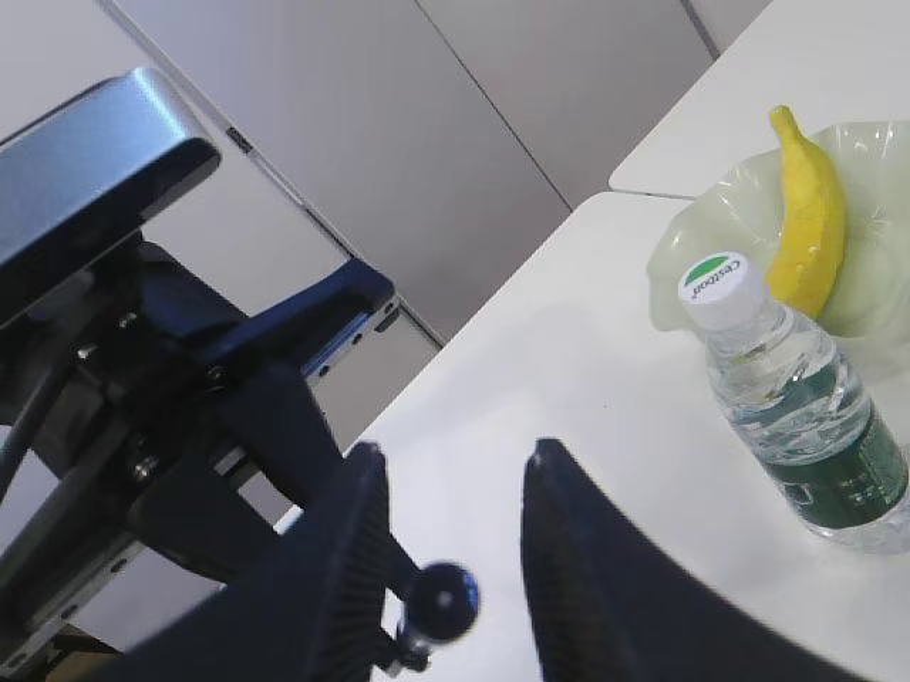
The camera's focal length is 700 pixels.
Distance from the fingertips to the banana: 426 mm.
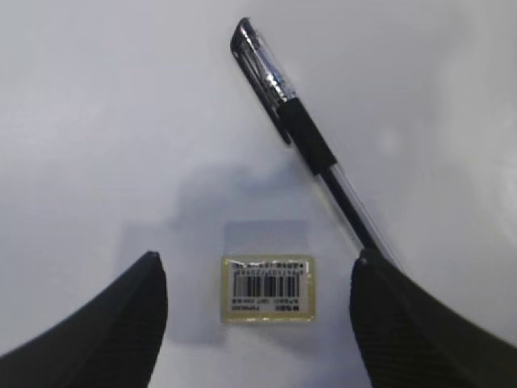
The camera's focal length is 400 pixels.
Distance from the fingertips to the black pen seen at (275, 92): 69 mm.
